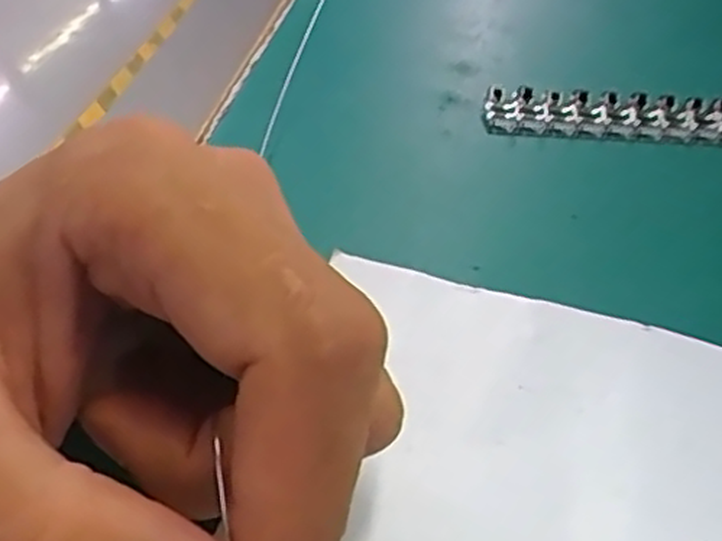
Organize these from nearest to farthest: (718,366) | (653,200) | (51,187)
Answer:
1. (51,187)
2. (718,366)
3. (653,200)

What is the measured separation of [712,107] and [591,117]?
0.050 meters

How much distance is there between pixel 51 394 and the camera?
0.130 m

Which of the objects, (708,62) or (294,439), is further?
(708,62)

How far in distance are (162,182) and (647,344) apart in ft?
0.492

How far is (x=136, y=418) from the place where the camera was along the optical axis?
13.6 cm

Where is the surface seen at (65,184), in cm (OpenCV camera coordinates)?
(-4.5, -1.3, 12.1)

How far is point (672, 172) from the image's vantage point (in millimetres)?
316

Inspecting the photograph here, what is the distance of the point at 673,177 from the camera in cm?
31.8

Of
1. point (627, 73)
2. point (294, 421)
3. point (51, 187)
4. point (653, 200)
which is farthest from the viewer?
point (627, 73)

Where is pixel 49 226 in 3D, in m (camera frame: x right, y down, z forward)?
(-0.047, -0.007, 0.121)

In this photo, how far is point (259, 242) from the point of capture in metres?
0.110

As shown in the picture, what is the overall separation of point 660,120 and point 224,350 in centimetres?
25.4

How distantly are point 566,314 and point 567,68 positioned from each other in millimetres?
211

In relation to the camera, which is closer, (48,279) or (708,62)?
(48,279)

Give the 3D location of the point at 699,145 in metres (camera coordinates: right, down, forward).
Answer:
(0.127, -0.047, 0.305)

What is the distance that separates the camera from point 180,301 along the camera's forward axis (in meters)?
0.113

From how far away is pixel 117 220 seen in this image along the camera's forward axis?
11.7 centimetres

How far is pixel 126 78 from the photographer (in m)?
1.696

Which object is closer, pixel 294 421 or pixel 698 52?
pixel 294 421

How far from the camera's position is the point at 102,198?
11.9 centimetres

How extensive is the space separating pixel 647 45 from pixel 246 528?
1.193 feet

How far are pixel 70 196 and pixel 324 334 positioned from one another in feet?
0.153
